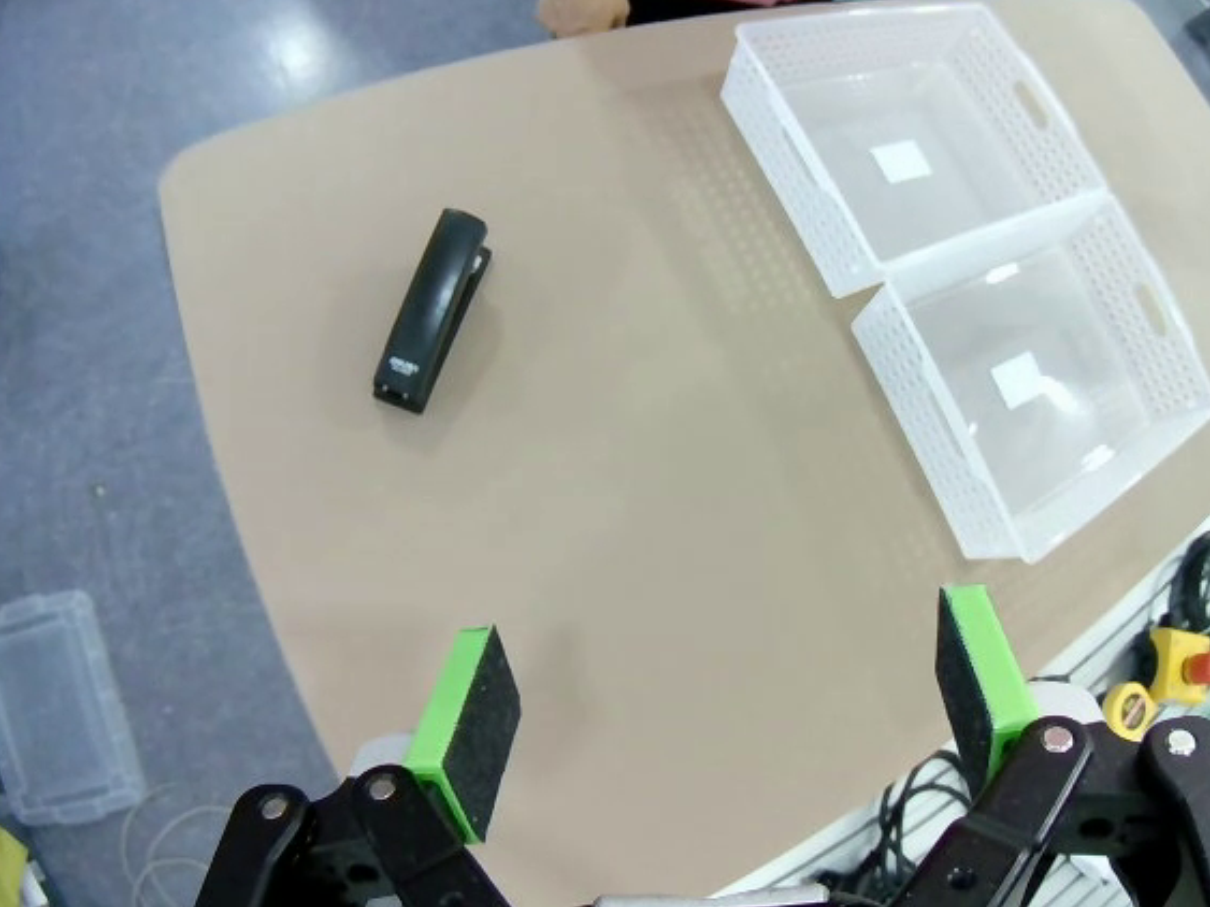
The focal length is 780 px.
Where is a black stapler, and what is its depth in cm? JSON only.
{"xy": [456, 258], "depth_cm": 43.7}
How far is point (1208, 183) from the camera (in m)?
0.78
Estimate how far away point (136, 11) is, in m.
1.44
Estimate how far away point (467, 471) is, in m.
0.46
